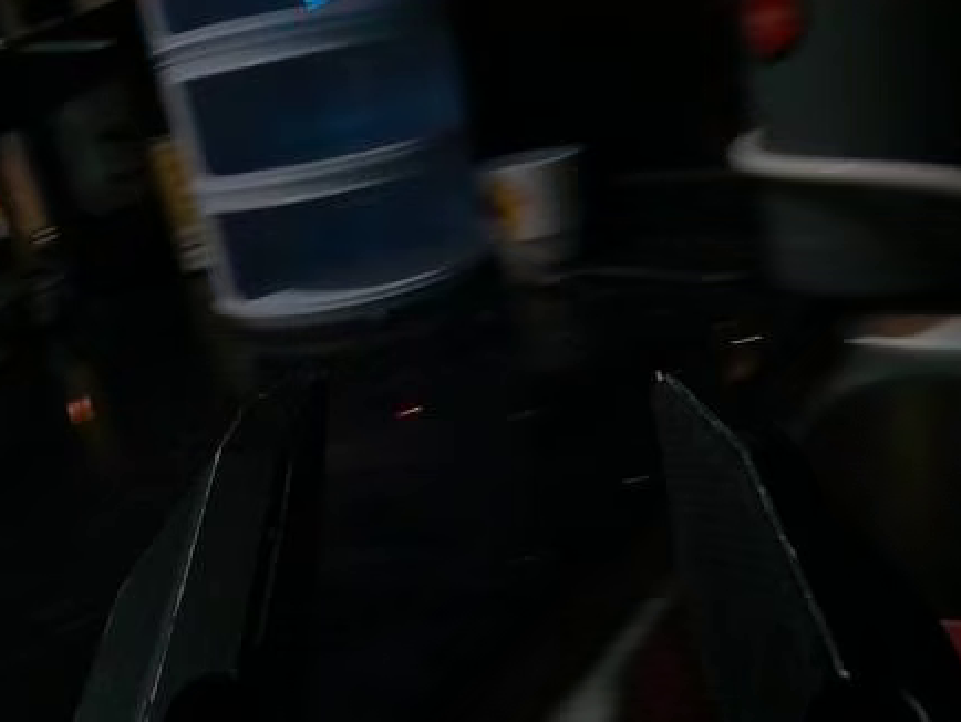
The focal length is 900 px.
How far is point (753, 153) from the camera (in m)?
0.51
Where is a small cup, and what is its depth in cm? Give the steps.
Position in the image: (530, 189)
Edges: (490, 213), (579, 213)
Span in the image = 579 - 490 = 89 px
Real span ≈ 6.6 cm
Depth = focal length · real span / span in the image = 900 · 6.6 / 89 = 66.7 cm
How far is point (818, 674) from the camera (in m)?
0.07
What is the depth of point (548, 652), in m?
0.28
